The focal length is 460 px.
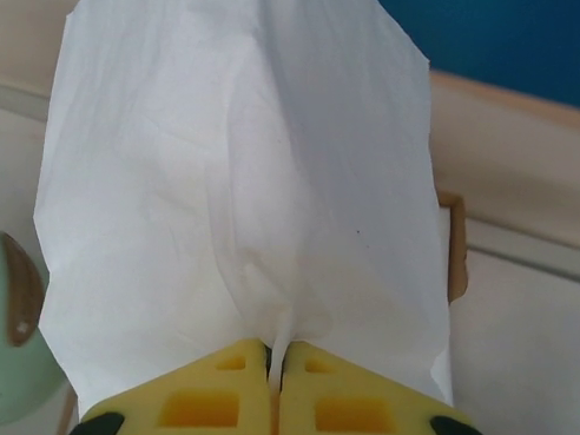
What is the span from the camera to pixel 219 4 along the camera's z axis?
0.103 m

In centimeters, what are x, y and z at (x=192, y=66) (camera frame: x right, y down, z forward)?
(-2.2, -3.4, 10.1)

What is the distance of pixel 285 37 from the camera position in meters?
0.101

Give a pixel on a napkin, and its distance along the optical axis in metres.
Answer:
(236, 151), 0.093 metres

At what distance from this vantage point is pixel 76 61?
0.446 feet

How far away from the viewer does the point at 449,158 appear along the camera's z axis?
31.2 centimetres

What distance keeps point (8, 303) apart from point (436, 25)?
239mm

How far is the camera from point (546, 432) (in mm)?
304

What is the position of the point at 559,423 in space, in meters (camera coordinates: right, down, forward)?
(0.172, 0.132, 0.307)

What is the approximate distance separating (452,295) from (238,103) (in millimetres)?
237

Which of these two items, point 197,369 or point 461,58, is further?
point 461,58

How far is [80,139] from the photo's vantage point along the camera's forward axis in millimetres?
125

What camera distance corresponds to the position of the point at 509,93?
0.249 metres

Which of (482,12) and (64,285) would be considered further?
(482,12)

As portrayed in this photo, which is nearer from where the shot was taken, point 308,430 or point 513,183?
point 308,430

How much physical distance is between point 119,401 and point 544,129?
27.2 cm

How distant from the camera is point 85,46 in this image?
133 millimetres

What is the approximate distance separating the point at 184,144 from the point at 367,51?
0.054m
